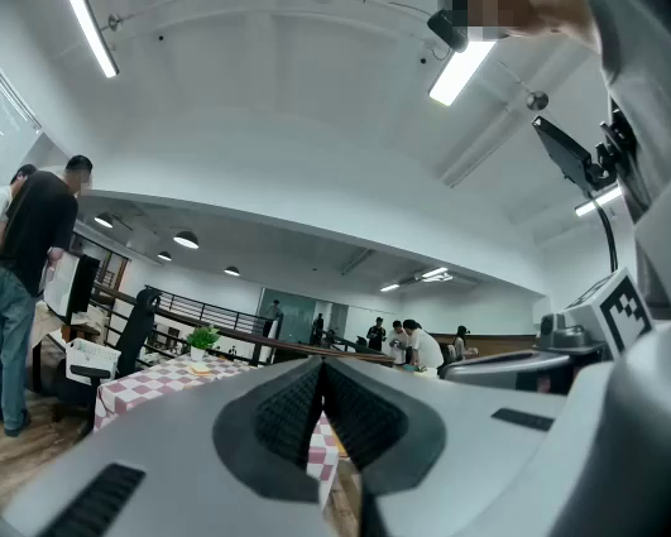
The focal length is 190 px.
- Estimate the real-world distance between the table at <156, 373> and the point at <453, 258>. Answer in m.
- Roughly 2.91 m
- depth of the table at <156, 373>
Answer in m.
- Roughly 0.67 m
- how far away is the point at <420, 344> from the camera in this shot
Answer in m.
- Roughly 2.73 m
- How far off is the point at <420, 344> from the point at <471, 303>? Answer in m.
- Roughly 3.10 m
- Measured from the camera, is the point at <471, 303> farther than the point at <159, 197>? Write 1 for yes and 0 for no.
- 1
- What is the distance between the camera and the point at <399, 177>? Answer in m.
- Roughly 2.35 m
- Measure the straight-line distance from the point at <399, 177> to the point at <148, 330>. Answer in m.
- Roughly 3.01 m
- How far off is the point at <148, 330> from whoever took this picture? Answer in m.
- Roughly 0.87 m
